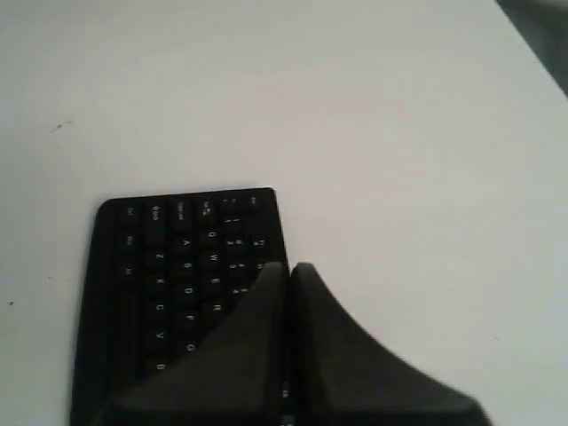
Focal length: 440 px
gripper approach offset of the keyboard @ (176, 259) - 18 cm
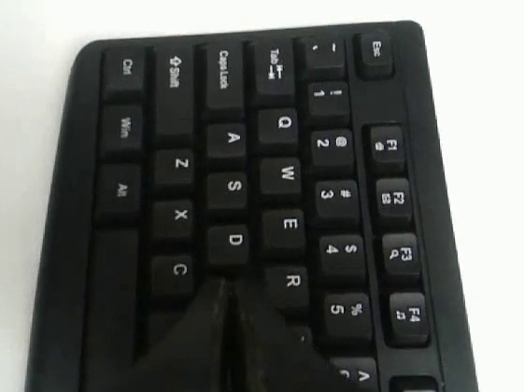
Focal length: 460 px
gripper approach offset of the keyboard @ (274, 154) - 6 cm
